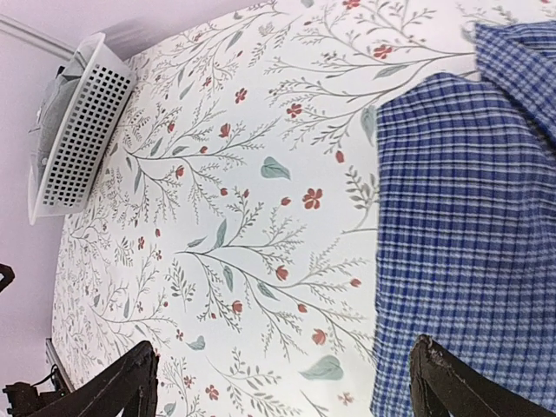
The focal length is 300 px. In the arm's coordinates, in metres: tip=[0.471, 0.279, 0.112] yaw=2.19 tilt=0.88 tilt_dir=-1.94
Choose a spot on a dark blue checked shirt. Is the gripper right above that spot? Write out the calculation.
Dark blue checked shirt: at (467, 147)
Where the gripper would land: (370, 319)
Offset right in the picture ~ 0.075 m
Offset up in the picture ~ 0.093 m
Picture right, in the arm's axes = (cos(yaw), sin(yaw)) = (cos(2.19), sin(2.19)) = (-0.580, 0.814)
Picture up, in the arm's axes = (-sin(yaw), cos(yaw)) = (-0.814, -0.580)
Move = offset right * picture right + offset up * picture up = 0.075 * (-0.580, 0.814) + 0.093 * (-0.814, -0.580) = (-0.119, 0.007) m
Goal = tip + move = (0.471, 0.279) + (-0.119, 0.007) = (0.352, 0.286) m
Length of the move = sqrt((-0.119)**2 + 0.007**2) = 0.119 m
Lined up (within 0.02 m)? 0.119 >= 0.02, so no
